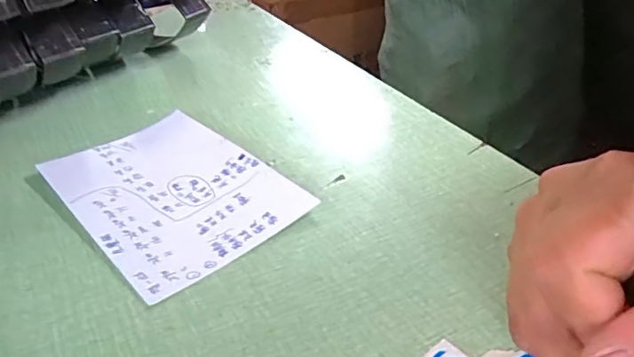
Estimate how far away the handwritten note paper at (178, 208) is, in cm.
30.4
